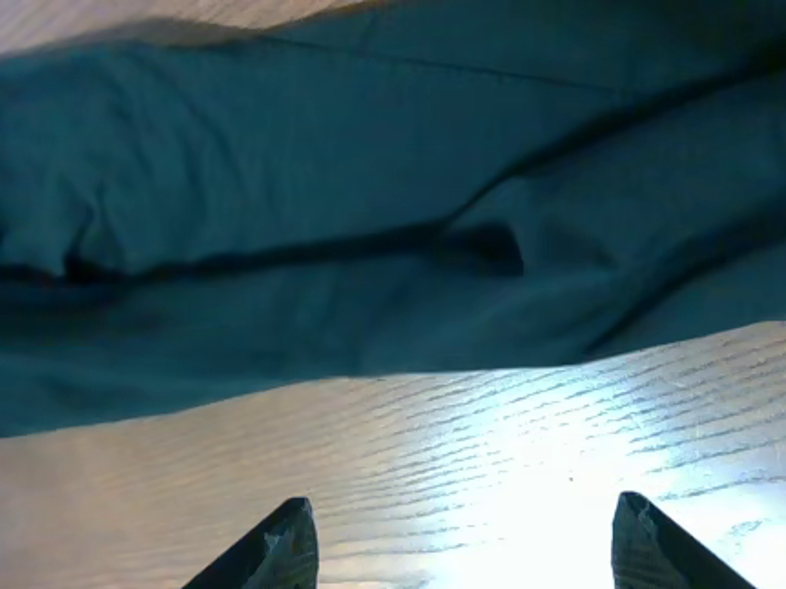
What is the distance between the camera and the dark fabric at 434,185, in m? 0.252 m
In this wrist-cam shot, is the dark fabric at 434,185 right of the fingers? No
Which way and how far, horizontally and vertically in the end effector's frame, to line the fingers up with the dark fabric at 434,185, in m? Left: 0.012 m, up: 0.021 m
